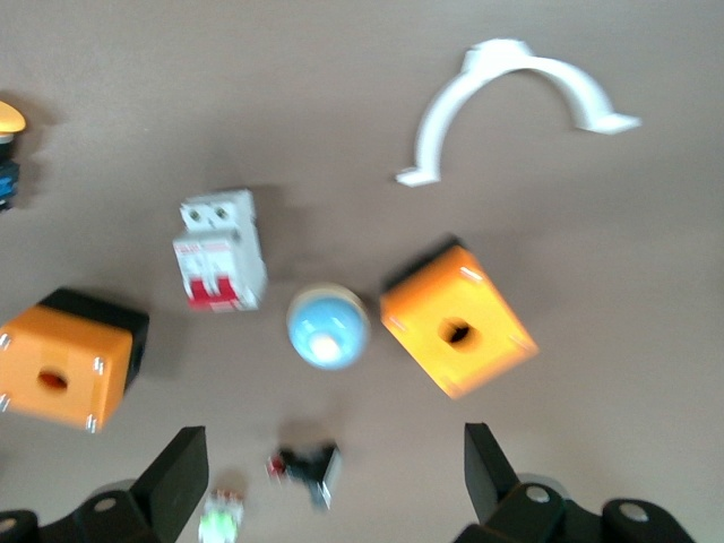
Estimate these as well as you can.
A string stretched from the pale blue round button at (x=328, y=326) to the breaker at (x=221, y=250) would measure 9.9 cm.
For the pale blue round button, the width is 6.4 cm.
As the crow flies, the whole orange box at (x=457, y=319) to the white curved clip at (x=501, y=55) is 16.9 cm.
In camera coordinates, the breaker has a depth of 27.4 cm.
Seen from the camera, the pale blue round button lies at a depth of 32.8 cm.
